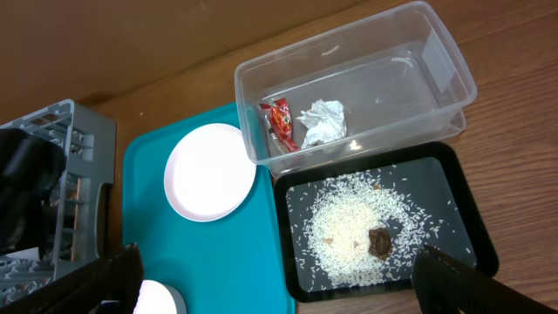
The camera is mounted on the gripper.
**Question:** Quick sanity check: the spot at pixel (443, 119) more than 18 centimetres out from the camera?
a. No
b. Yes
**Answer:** b

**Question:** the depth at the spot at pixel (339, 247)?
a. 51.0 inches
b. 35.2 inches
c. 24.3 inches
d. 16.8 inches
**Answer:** d

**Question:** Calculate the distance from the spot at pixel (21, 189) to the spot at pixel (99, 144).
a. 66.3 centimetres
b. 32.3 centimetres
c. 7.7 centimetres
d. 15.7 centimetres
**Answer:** b

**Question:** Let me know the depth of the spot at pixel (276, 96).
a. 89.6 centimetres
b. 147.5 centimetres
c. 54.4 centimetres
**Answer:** c

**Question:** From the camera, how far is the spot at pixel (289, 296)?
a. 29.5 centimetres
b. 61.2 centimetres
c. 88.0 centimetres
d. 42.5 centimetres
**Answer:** d

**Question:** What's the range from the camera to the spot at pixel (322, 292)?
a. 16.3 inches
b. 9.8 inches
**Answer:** a

